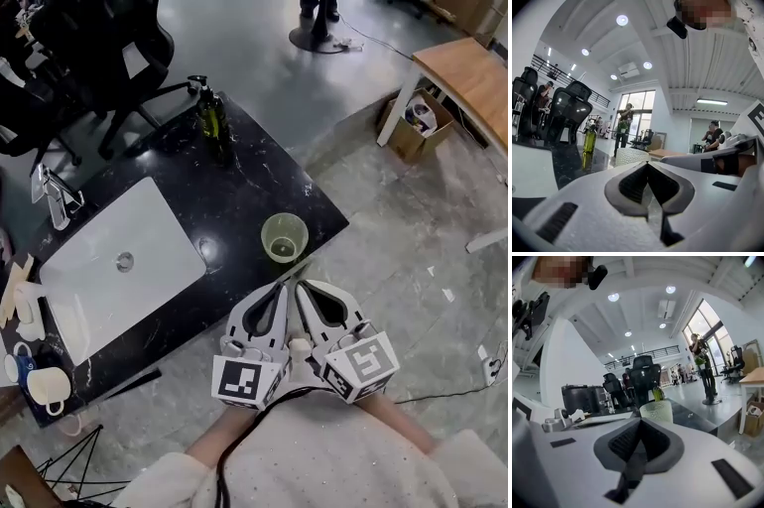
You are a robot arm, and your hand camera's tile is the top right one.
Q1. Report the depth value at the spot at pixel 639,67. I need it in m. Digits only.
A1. 3.95

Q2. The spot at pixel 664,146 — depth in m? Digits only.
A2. 3.95

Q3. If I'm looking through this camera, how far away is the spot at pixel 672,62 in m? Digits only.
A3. 1.58

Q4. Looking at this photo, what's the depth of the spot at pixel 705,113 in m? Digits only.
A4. 3.26

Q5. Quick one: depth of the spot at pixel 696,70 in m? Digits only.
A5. 1.46

